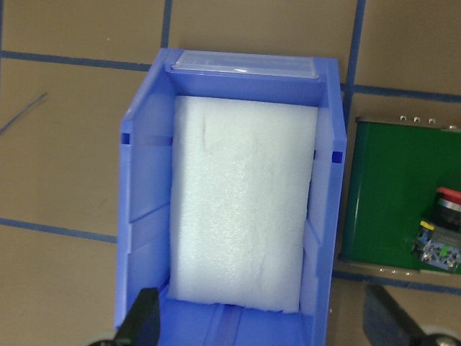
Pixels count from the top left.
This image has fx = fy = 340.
Operator: Can you estimate how long the white foam at (243,153) is in cm?
Robot: 25.7 cm.
Operator: the white foam at (243,153), width
(in cm)
Robot: 16.7 cm.
